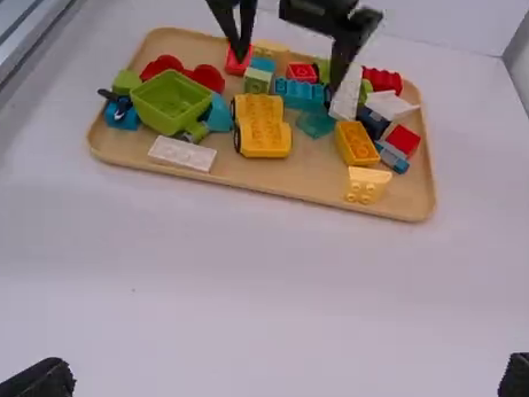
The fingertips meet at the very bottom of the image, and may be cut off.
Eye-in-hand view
Input: What's the camera's distance to the white brick at x=183, y=154 (centimeters)? Number only.
Output: 46.6
Input: Is the wooden tray at x=264, y=186 further left than the gripper is?
Output: yes
Input: Forward gap along the approach axis between gripper tips and the wooden tray at x=264, y=186 (centimeters)? Number only.
Output: 36.1
Input: On which side, left or right, of the fingers is the white brick at x=183, y=154?
Output: left
